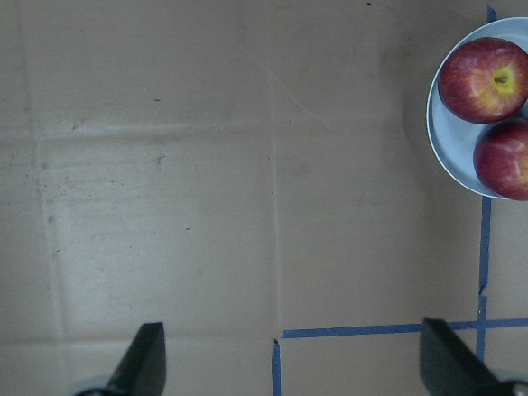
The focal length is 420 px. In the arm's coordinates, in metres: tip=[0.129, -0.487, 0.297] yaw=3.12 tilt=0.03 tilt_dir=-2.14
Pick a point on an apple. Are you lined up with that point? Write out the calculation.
Apple: pixel (486, 76)
Where the gripper would land: (268, 212)
Gap right in the image ≈ 0.193 m
Gap up in the image ≈ 0.128 m
Image right, in the arm's axes = (cos(yaw), sin(yaw)) = (cos(3.12), sin(3.12)) = (-1.000, 0.022)
Image up, in the arm's axes = (-sin(yaw), cos(yaw)) = (-0.022, -1.000)
Move = gap right * image right + gap up * image up = 0.193 * (-1.000, 0.022) + 0.128 * (-0.022, -1.000) = (-0.196, -0.124) m
New position = tip + move = (0.129, -0.487) + (-0.196, -0.124) = (-0.067, -0.611) m
Distance to move = sqrt((-0.196)^2 + (-0.124)^2) = 0.232 m
Lined up (within 0.02 m)? 0.232 >= 0.02, so no
